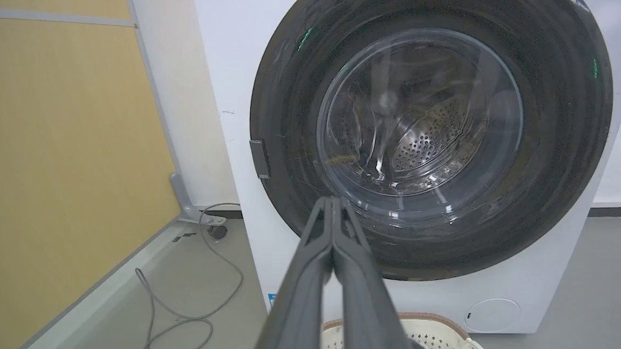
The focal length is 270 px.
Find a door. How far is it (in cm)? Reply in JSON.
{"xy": [558, 162], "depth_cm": 36.3}
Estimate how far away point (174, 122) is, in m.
1.010
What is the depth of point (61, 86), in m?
0.649
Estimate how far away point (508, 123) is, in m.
0.390
